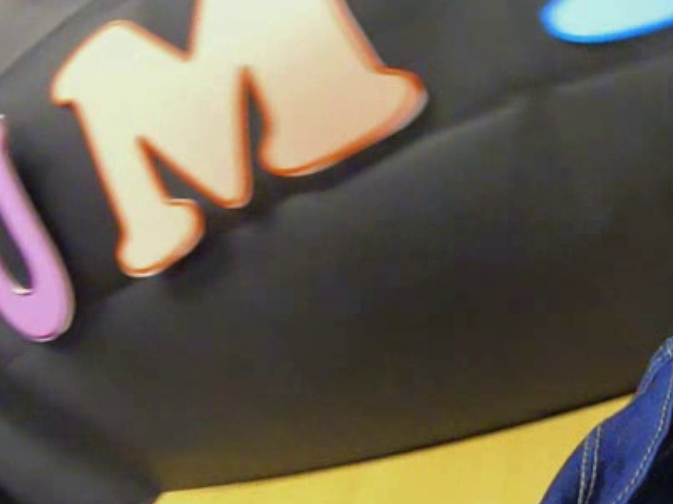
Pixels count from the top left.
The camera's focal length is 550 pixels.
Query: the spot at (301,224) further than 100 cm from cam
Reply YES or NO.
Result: NO.
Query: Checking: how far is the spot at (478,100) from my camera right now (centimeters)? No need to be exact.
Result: The camera is 39 cm from the spot at (478,100).
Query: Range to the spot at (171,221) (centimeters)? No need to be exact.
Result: I'd say 53 cm.
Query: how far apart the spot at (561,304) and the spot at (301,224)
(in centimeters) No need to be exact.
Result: They're about 25 cm apart.
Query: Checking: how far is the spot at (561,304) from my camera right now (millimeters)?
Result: 426 mm or so.
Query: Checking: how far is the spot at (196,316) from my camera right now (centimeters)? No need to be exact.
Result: About 57 cm.
